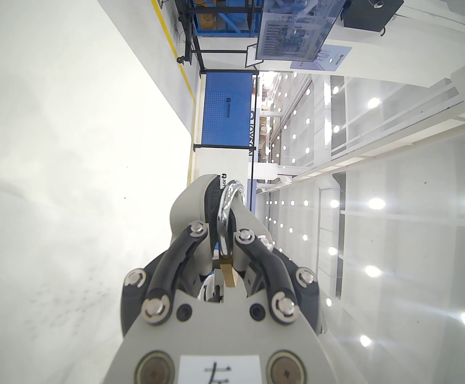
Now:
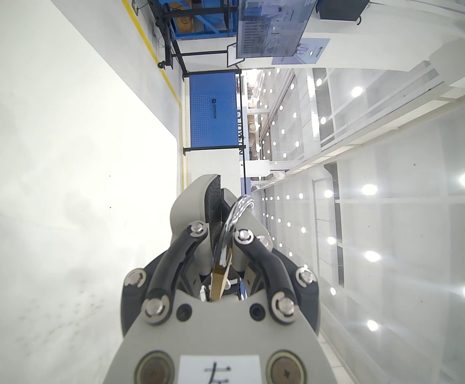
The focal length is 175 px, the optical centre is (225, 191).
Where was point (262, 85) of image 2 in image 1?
[278, 88]
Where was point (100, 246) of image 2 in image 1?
[112, 235]
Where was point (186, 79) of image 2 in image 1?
[203, 76]
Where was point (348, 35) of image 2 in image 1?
[370, 45]
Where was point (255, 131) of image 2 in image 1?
[266, 133]
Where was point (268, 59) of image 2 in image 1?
[287, 62]
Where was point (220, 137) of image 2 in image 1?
[231, 137]
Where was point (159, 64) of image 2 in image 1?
[178, 58]
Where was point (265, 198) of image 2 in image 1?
[269, 202]
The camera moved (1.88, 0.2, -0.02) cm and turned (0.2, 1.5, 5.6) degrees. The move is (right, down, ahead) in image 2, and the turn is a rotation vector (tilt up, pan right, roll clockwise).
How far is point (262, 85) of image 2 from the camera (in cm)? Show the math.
Same point in image 1: (278, 88)
Lens distortion: small
Without the rotation = (278, 88) rotated by (-0.2, -1.5, -5.6) degrees = (263, 85)
Shift in x = 263 - 262 = 1 px, too small to triangulate
Estimated depth ≈ 701.0 cm
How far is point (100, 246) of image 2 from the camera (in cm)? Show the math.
Same point in image 1: (112, 235)
Lens distortion: too large to triangulate
Estimated depth ≈ 28.5 cm
